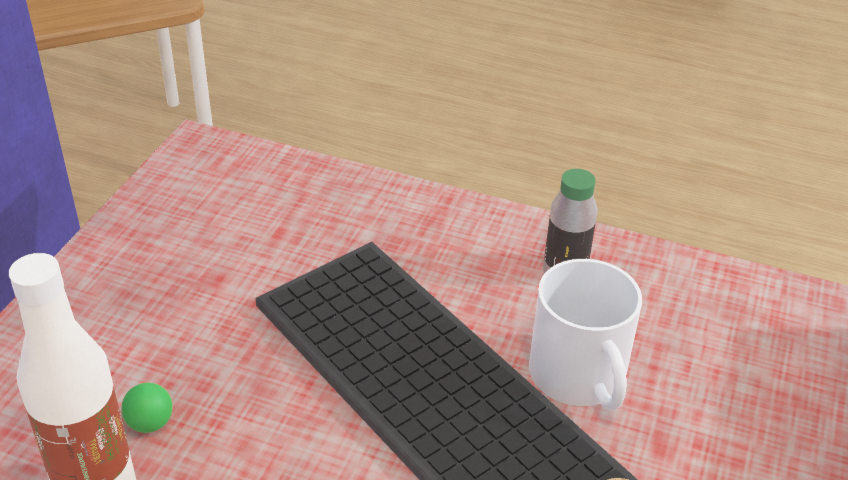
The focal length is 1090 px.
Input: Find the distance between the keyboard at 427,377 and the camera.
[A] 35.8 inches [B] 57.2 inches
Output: A
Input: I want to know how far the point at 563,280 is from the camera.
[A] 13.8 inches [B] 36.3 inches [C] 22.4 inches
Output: B
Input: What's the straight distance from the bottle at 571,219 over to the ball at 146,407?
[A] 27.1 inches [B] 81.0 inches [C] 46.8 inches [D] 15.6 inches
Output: D
